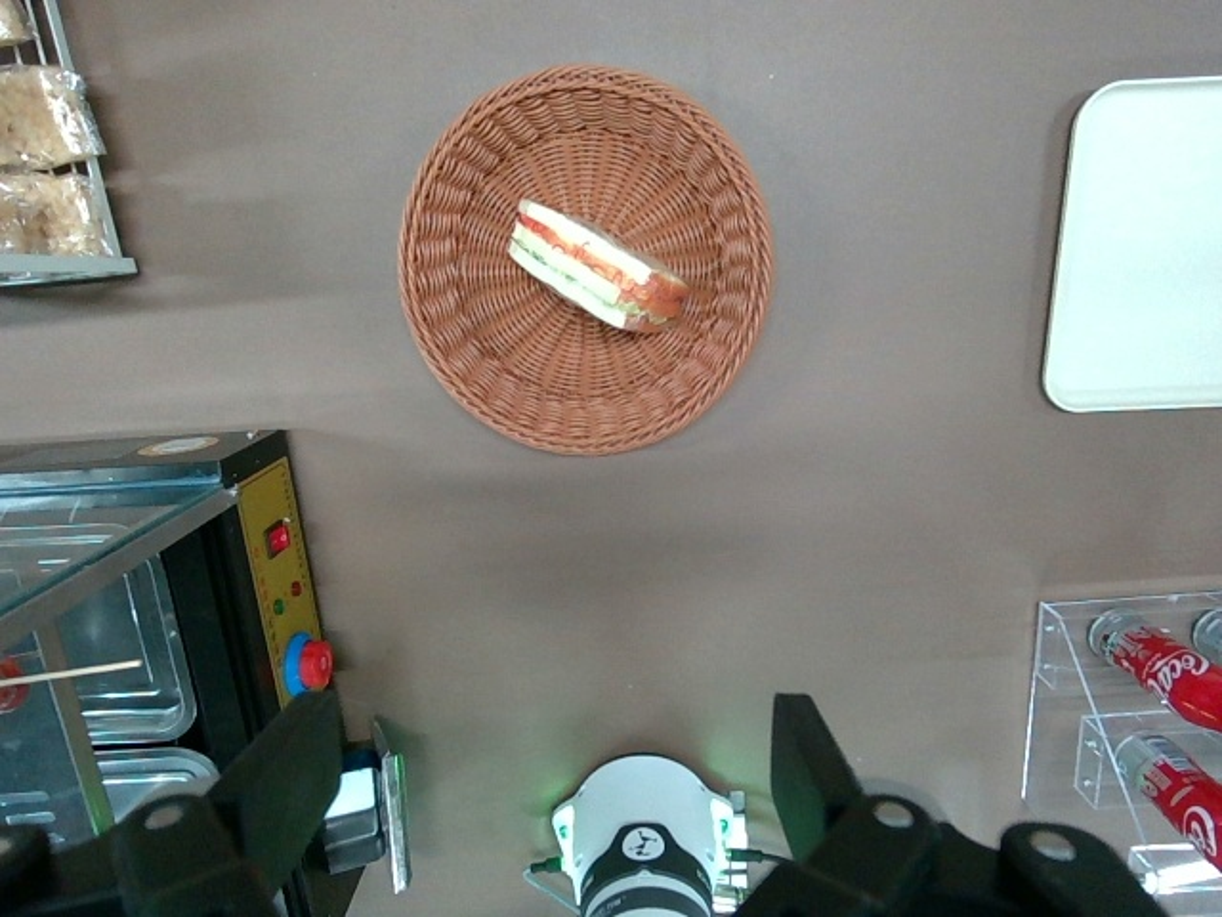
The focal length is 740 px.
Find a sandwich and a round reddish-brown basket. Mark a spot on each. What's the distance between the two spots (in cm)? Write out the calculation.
Sandwich: pixel (594, 266), depth ~ 52.7 cm
Round reddish-brown basket: pixel (478, 363), depth ~ 62.8 cm
Difference in the image plane ~ 11.6 cm
Depth difference = 62.8 - 52.7 = 10.1 cm
Straight-line distance = sqrt(difference in the image plane**2 + depth difference**2) = sqrt(11.6**2 + 10.1**2) = 15.4 cm
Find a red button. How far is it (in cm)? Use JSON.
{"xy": [316, 665], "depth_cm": 64.8}
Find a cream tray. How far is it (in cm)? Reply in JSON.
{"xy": [1146, 251], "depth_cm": 61.7}
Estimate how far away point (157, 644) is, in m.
0.609
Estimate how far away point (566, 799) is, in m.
0.778
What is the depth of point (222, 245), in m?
0.630
